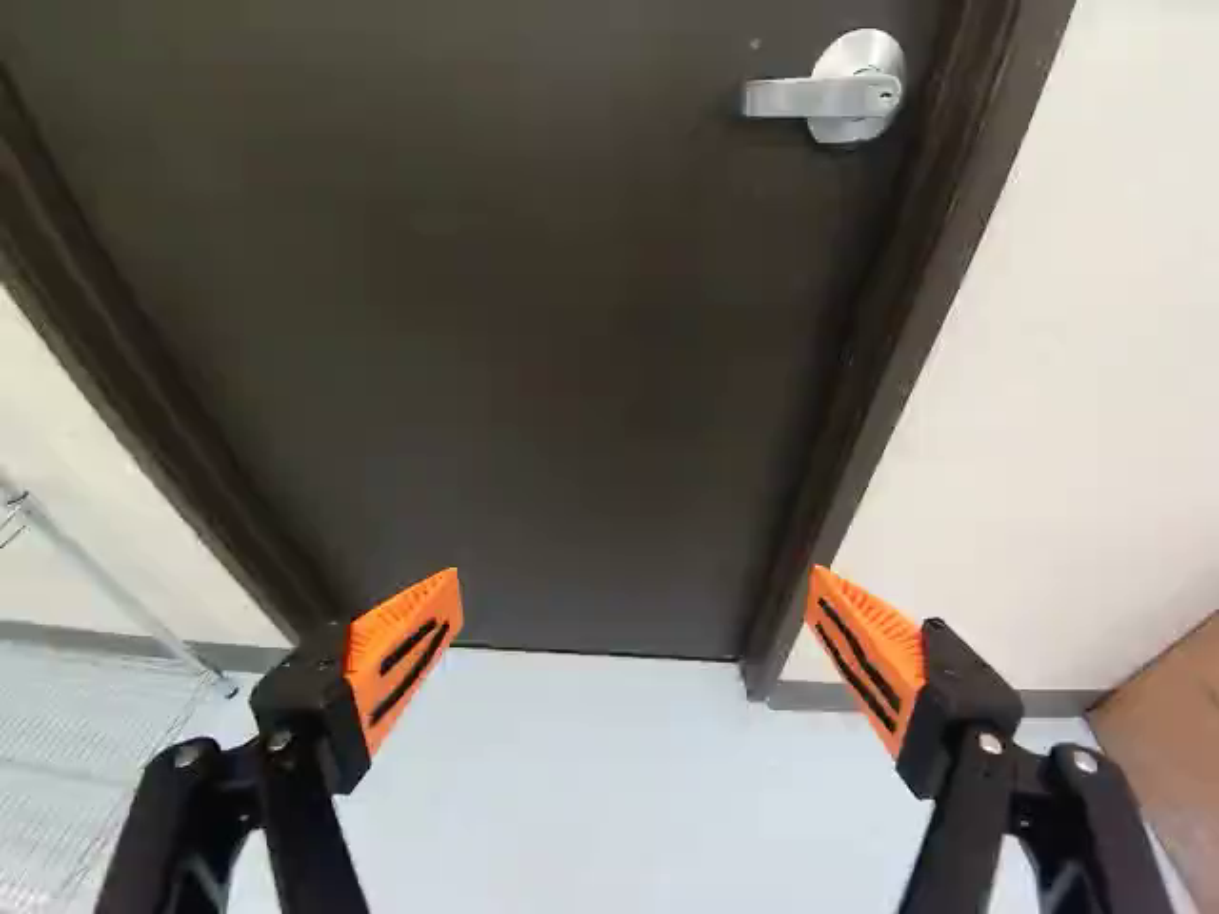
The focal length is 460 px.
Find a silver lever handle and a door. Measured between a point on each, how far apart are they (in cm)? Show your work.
Silver lever handle: pixel (827, 92), depth ~ 34.8 cm
Door: pixel (475, 345), depth ~ 55.9 cm
Gap in the image plane ~ 36.9 cm
Depth gap = 55.9 - 34.8 = 21.1 cm
Distance = sqrt(gap in the image plane**2 + depth gap**2) = sqrt(36.9**2 + 21.1**2) = 42.5 cm
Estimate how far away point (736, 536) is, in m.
0.752
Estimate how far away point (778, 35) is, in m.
0.353
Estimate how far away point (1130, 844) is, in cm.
8.1
